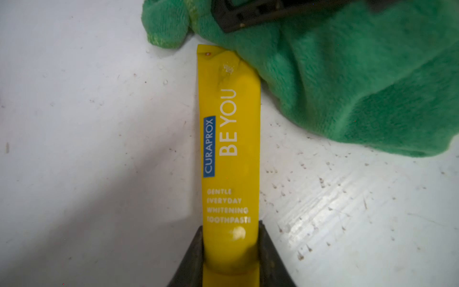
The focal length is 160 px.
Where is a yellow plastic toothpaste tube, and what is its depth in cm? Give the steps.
Pixel: (228, 80)
Endpoints: (201, 166), (259, 165)
Apparent span = √((259 - 201)² + (166 - 165)²) = 58 px
True span ≈ 3.2 cm
Depth = focal length × true span / apparent span = 160 × 3.2 / 58 = 8.8 cm
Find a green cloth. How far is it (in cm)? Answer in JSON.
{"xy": [359, 72], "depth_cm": 6.2}
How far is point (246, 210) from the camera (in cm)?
8.4
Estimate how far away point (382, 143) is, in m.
0.08
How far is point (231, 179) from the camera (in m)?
0.09
